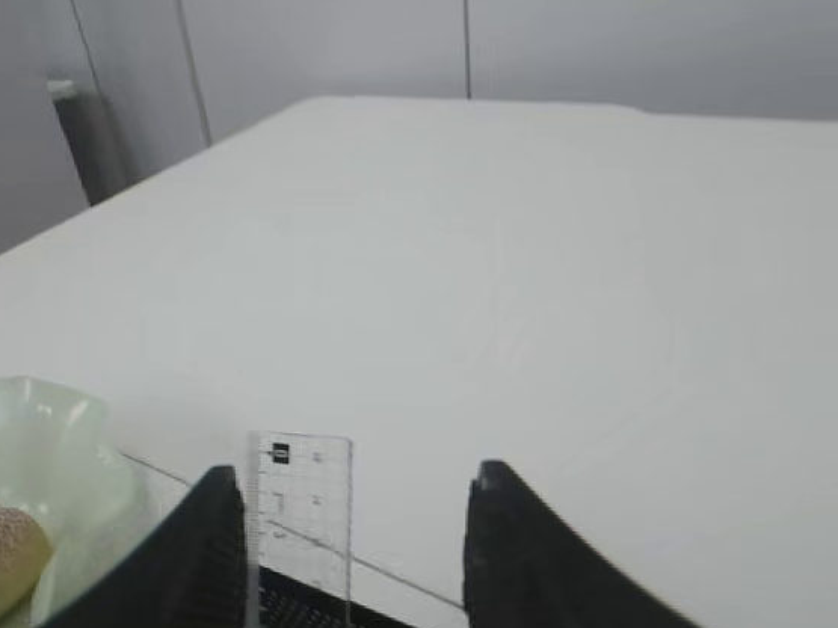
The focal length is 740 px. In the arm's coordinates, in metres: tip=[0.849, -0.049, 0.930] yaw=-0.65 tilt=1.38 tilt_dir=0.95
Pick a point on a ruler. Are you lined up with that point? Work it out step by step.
Ruler: at (302, 556)
Where the gripper would land, going straight down: below the image
Gap right in the image ≈ -0.018 m
Gap up in the image ≈ 0.032 m
Image right, in the arm's axes = (cos(yaw), sin(yaw)) = (cos(-0.65), sin(-0.65)) = (0.796, -0.605)
Image up, in the arm's axes = (-sin(yaw), cos(yaw)) = (0.605, 0.796)
Move = gap right × image right + gap up × image up = -0.018 × (0.796, -0.605) + 0.032 × (0.605, 0.796) = (0.005, 0.036) m
Target = tip + move = (0.849, -0.049) + (0.005, 0.036) = (0.854, -0.013) m
Length of the move = √(0.005² + 0.036²) = 0.036 m
Lined up (within 0.02 m)? 0.036 ≥ 0.02, so no
